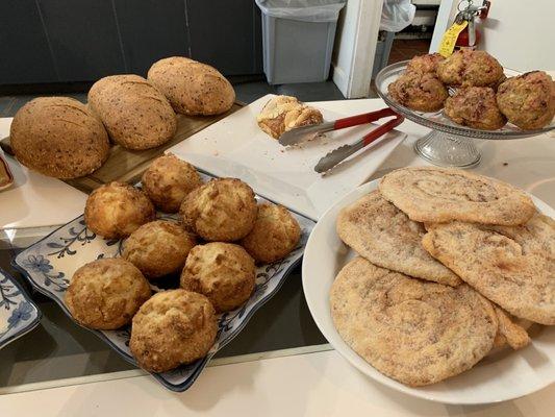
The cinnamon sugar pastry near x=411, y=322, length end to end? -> Approximately 15.9 centimeters
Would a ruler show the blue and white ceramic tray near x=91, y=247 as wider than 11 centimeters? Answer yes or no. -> Yes
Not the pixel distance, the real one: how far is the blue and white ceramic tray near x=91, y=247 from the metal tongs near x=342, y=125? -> Approximately 41.8 centimeters
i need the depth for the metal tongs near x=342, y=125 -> Approximately 92.3 centimeters
